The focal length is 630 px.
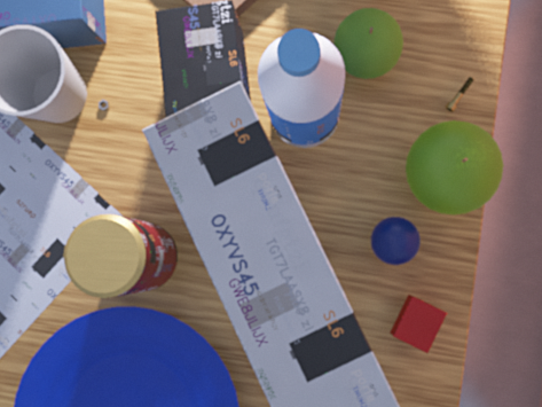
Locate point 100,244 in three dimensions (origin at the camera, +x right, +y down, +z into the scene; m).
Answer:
(-0.134, 0.032, 0.493)

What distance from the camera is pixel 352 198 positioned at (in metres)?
0.60

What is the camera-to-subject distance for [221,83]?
21.17 inches

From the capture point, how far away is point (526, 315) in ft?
4.00

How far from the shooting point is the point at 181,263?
0.61 metres

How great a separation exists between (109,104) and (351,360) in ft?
1.39

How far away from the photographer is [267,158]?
31.0cm

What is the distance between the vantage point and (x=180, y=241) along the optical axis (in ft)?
2.01

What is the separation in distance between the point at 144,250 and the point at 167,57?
0.17 meters

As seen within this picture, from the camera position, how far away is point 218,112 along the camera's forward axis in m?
0.31

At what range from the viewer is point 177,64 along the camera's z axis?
0.54 m

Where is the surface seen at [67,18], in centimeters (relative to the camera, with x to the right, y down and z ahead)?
(-18.4, -16.7, 57.0)

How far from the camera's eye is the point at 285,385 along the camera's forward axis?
0.30 meters

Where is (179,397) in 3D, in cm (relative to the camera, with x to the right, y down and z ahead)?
(-8.7, 18.4, 59.4)
